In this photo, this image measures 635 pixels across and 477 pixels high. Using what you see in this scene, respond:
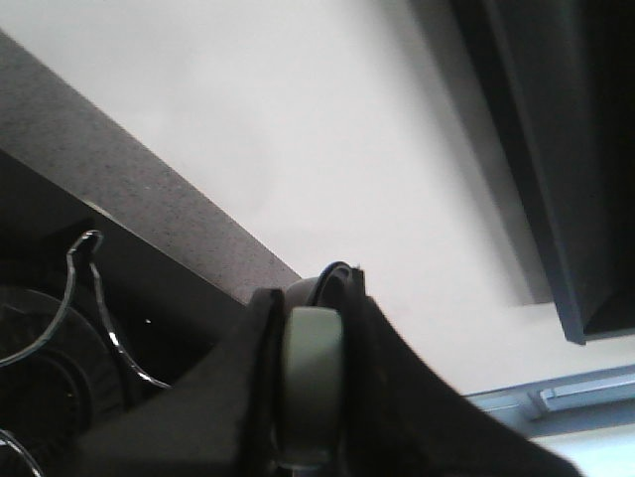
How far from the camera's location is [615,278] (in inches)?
26.31

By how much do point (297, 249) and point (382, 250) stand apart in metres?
0.114

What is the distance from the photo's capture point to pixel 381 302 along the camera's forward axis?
773mm

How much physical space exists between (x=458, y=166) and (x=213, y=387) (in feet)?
1.560

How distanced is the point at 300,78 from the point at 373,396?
0.367 meters

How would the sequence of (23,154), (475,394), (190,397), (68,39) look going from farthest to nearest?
(475,394), (68,39), (23,154), (190,397)

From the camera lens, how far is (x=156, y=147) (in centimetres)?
48.7

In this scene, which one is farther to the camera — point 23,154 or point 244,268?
point 244,268

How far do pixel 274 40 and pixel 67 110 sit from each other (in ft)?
0.603

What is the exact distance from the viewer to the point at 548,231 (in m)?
0.493

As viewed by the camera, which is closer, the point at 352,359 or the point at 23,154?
the point at 352,359

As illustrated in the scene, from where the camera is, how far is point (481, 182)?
1.759 feet

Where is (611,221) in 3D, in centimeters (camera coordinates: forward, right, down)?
(56.5, 33.8, 0.5)

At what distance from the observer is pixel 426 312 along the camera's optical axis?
0.804 meters

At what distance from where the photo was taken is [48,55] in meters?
0.398

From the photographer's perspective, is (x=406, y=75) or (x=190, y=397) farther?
(x=406, y=75)

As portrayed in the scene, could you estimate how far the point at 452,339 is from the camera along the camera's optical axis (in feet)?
2.917

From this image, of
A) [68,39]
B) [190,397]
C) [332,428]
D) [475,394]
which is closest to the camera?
[190,397]

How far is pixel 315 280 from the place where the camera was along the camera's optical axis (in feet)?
0.601

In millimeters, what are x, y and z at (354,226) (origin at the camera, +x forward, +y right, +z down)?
(600, 45, 12)

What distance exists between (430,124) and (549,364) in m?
0.743

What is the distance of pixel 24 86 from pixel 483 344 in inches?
32.39

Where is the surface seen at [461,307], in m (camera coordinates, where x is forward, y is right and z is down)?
(0.788, 0.232, 0.147)
